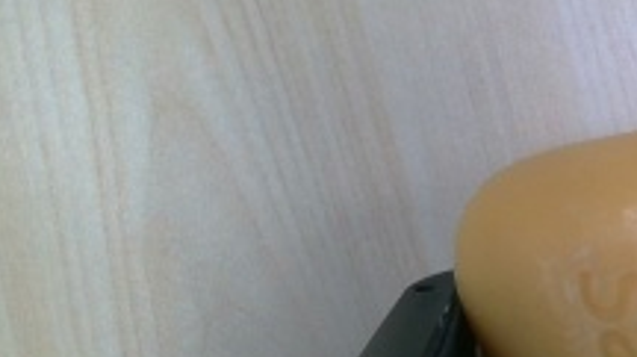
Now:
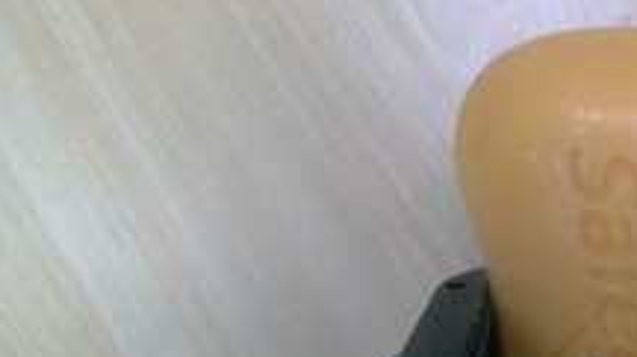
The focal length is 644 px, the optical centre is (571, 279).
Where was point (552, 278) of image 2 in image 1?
moved
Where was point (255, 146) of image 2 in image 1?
out of view
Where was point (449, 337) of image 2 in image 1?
on the gripper
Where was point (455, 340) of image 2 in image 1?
on the gripper
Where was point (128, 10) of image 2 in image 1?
out of view
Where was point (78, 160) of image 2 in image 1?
out of view
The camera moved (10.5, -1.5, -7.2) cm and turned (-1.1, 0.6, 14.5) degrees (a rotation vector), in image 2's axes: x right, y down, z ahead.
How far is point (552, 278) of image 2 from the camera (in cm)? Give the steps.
Match in image 1: it moved, so can't triangulate
Depth by eye ≈ 7.8 cm
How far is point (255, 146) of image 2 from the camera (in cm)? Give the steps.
Match in image 1: out of view, so can't triangulate
Depth by eye ≈ 18.2 cm
